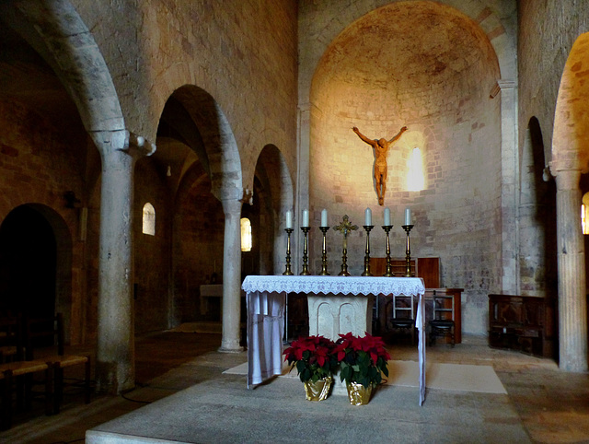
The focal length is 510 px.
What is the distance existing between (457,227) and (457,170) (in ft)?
4.99

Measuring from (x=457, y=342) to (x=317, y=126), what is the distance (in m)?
6.56

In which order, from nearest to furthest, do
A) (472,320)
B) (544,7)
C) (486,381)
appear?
(486,381)
(544,7)
(472,320)

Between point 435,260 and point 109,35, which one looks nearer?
point 109,35

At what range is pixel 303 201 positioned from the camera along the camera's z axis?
1308 cm

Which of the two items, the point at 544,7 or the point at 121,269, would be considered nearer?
the point at 121,269

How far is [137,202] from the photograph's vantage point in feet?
44.3

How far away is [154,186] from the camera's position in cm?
1446

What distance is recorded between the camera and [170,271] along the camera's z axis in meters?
15.3

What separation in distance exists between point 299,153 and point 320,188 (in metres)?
1.19

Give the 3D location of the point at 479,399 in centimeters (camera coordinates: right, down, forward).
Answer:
(199, 190, 551)

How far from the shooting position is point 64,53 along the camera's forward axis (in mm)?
5617

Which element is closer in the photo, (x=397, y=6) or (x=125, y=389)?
(x=125, y=389)

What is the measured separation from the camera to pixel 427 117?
571 inches

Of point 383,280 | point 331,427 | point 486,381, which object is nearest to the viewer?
point 331,427

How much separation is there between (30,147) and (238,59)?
14.0ft

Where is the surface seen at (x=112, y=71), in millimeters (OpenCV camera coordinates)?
(-2055, -1702, 5812)

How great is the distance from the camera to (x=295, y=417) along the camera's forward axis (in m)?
4.68

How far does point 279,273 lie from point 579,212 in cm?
701

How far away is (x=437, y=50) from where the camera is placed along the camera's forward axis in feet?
45.3

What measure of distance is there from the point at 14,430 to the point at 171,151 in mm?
10444

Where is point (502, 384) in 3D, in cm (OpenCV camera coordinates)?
(267, 208, 658)

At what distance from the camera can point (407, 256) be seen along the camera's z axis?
19.5 ft
